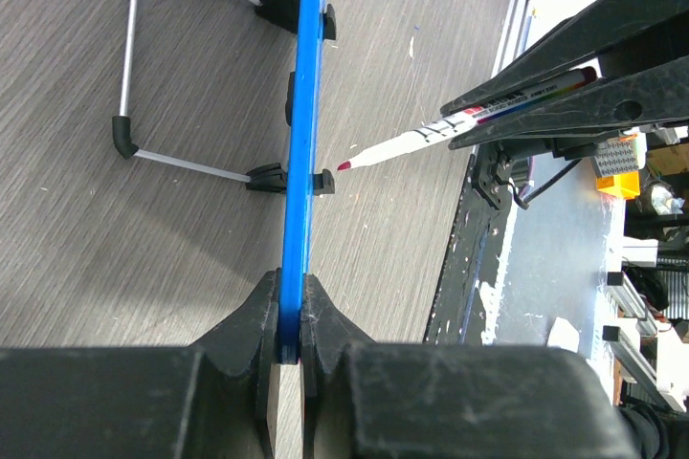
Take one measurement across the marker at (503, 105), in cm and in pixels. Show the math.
Real span ≈ 12.4 cm
Opposite edges: (339, 170), (595, 69)
Span in pixels = √((595 − 339)² + (170 − 69)²) = 275 px
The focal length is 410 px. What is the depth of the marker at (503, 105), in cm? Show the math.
Distance = focal length × real span / span in pixels = 410 × 12.4 / 275 = 18.5 cm
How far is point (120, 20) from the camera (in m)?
0.267
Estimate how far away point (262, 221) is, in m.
0.323
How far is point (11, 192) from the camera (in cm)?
22.3
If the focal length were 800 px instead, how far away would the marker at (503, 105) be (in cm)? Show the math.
Distance = focal length × real span / span in pixels = 800 × 12.4 / 275 = 36.1 cm
